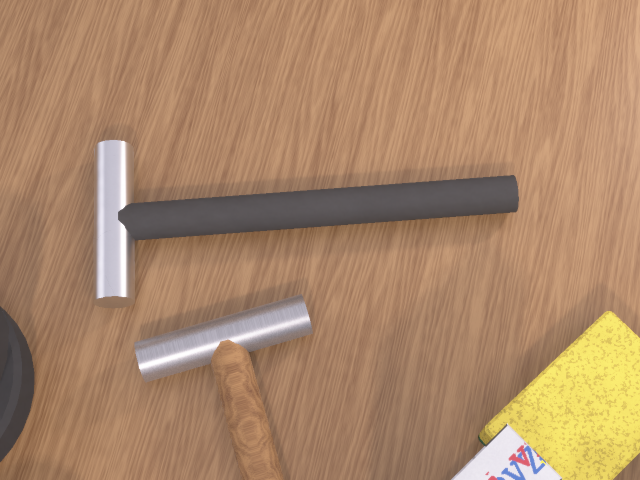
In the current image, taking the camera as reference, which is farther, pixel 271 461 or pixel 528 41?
pixel 528 41

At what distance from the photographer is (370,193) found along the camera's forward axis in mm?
663

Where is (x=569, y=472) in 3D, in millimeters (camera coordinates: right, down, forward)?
(146, 136, 590)

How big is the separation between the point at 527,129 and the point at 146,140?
267 millimetres

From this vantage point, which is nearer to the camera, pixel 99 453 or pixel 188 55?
pixel 99 453

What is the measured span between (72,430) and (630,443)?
13.48 inches

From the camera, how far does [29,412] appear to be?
638 mm

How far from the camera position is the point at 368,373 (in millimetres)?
647

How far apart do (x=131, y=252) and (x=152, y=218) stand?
0.026 metres

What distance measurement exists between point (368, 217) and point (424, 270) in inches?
2.04

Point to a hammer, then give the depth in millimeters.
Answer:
(258, 213), 661 millimeters

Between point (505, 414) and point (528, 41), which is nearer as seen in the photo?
point (505, 414)

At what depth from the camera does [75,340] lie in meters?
0.659

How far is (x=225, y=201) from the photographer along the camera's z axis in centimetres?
66.4

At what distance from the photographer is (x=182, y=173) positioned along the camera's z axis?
69.8 centimetres

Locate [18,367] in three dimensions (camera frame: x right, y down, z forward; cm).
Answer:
(-18.5, 7.8, 62.0)

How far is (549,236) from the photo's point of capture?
2.222 ft

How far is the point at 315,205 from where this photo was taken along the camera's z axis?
0.661 m
